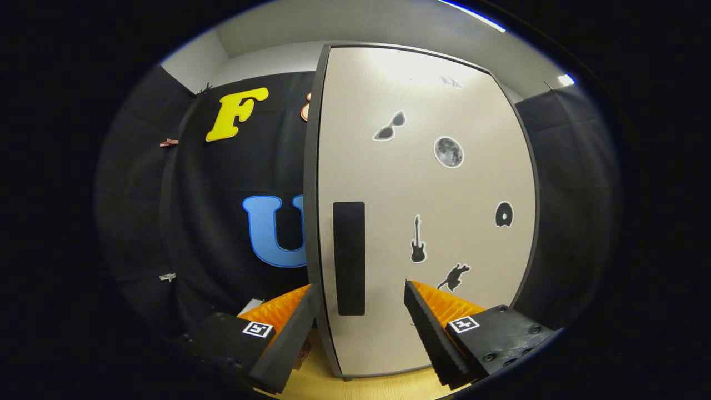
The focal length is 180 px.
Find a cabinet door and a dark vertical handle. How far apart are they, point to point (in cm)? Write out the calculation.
Cabinet door: pixel (422, 222), depth ≈ 21.1 cm
Dark vertical handle: pixel (349, 258), depth ≈ 20.5 cm
Difference in the image plane ≈ 10.0 cm
Depth difference = 21.1 - 20.5 = 0.6 cm
Straight-line distance = sqrt(difference in the image plane^2 + depth difference^2) = sqrt(10.0^2 + 0.6^2) = 10.0 cm
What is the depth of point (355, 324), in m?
0.206
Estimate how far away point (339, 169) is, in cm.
20.6
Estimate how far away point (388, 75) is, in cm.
21.2
